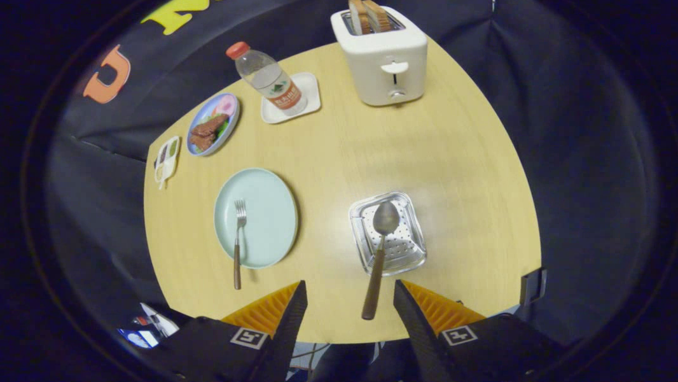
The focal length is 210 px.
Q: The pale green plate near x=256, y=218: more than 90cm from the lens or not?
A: No
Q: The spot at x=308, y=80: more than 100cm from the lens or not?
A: No
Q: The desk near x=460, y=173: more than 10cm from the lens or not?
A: Yes
